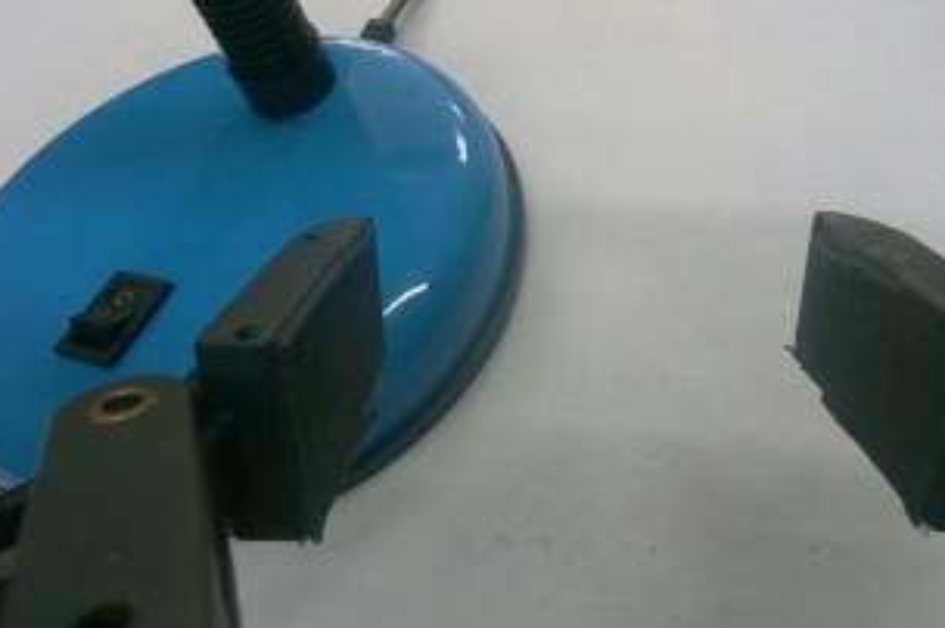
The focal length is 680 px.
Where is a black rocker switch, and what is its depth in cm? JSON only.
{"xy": [113, 315], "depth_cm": 13.7}
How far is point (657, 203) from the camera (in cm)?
17.2
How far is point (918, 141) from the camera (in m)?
0.17
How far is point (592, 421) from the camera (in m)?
0.14
